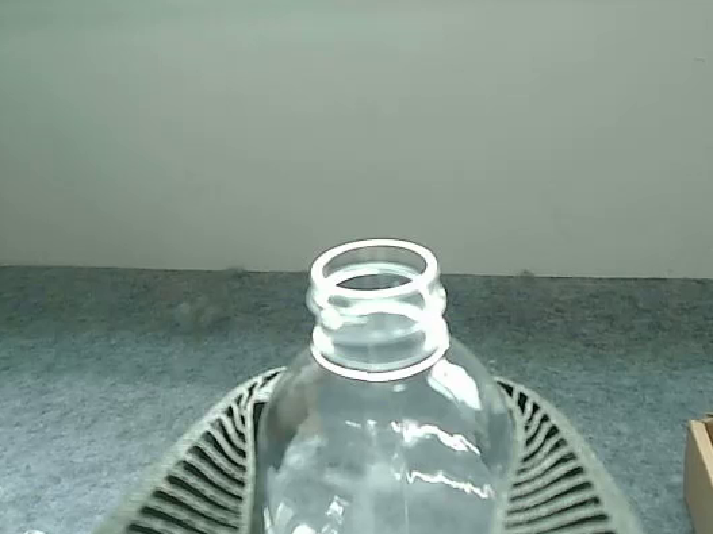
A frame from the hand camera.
[request] How far back from the lens is the spot at x=618, y=50 (cm)?
[reply] 38.5
[request] Where along the depth axis is the spot at x=562, y=511, counting from the camera (cm)?
[reply] 8.6
[request] what depth is the spot at x=192, y=158 at
(Unit: cm)
[reply] 51.0
[request] Which one is closer to the lens, the spot at x=364, y=8 or the spot at x=35, y=145, in this image?
[reply] spot at x=364, y=8
[request] Is the spot at x=710, y=215 farther from the camera than the spot at x=169, y=104, or is it the other way around?
[reply] spot at x=169, y=104
